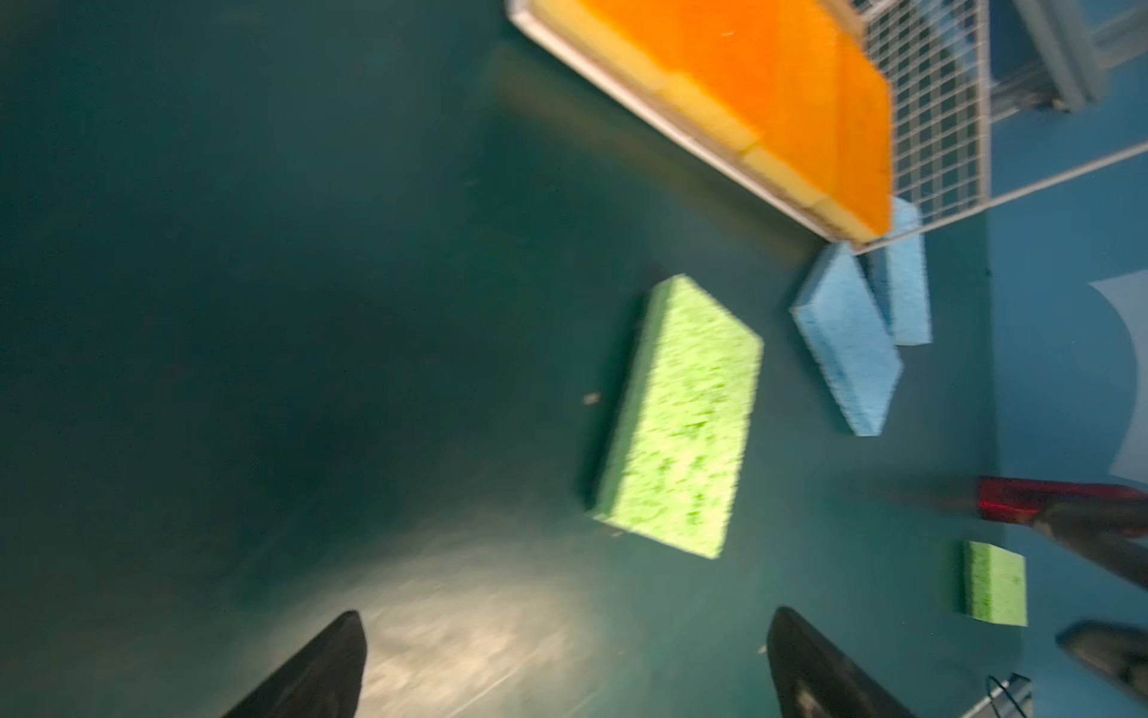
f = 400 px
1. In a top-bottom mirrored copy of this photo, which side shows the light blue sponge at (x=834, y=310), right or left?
right
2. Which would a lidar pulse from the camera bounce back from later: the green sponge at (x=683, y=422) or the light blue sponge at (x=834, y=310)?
the light blue sponge
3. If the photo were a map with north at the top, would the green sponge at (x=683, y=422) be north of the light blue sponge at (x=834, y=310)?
no
